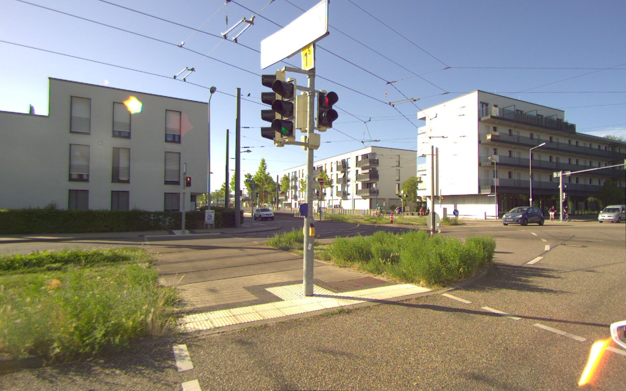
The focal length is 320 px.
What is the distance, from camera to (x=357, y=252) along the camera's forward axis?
7.94 meters

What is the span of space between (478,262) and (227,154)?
3579 centimetres

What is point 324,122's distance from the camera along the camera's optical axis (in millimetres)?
5156

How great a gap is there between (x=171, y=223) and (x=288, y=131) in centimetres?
1776

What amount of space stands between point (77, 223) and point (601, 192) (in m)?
60.6

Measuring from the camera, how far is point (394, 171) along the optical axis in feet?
223

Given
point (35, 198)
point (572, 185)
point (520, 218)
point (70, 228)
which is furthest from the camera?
point (572, 185)

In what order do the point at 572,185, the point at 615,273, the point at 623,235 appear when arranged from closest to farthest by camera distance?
the point at 615,273 → the point at 623,235 → the point at 572,185

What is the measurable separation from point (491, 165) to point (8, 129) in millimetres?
48972

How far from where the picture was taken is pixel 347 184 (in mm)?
72494

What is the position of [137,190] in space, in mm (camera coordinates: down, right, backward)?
(-462, -12252, -22140)

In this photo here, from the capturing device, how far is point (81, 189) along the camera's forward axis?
20.7 metres

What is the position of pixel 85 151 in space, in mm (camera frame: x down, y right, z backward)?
(-2905, -14904, -20804)

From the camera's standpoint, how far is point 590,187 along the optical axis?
171 feet

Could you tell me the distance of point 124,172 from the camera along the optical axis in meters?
21.9

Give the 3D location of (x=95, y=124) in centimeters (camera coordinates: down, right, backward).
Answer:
(-459, -1435, -2094)

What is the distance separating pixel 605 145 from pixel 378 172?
40726 millimetres

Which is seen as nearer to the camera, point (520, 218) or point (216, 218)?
point (216, 218)

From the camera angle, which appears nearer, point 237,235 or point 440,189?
point 237,235

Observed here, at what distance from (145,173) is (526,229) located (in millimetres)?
23632

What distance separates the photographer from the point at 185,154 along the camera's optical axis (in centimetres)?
2370

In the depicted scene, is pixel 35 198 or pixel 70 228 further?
pixel 35 198

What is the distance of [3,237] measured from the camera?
538 inches
